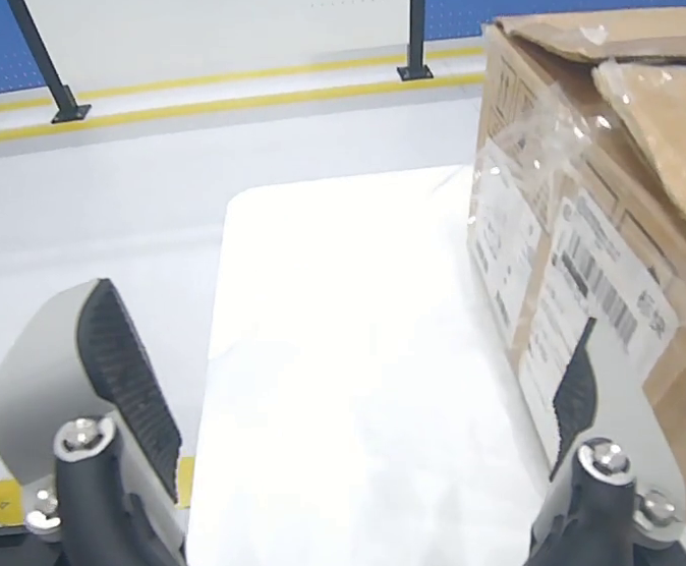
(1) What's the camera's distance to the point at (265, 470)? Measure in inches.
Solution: 11
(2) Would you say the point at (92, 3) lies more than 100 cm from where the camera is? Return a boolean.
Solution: true
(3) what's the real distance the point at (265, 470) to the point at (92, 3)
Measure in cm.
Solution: 212
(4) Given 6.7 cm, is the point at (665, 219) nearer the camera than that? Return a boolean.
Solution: false
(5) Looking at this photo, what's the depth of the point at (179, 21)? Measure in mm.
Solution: 1888
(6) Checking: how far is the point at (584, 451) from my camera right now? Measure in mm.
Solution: 82
